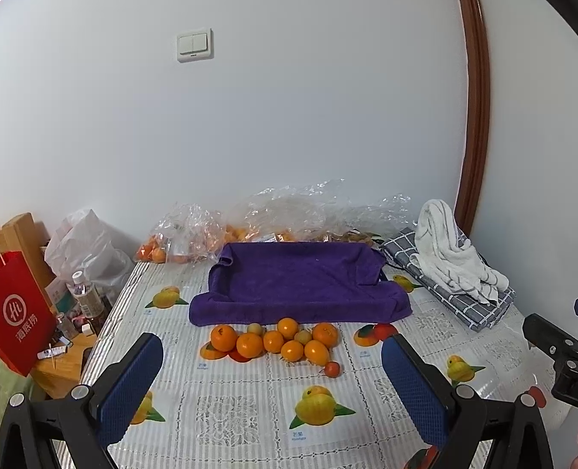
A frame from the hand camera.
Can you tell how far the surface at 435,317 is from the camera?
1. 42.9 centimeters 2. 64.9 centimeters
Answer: 1
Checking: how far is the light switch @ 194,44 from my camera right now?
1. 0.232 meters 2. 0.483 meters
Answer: 2
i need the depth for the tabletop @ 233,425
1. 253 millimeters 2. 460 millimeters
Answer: 1
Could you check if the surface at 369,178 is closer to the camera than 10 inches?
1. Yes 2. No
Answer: 2
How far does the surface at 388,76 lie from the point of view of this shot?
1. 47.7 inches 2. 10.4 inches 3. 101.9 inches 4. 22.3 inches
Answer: 4
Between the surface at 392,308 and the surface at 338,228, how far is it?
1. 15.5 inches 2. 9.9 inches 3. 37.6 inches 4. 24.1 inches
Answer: 2
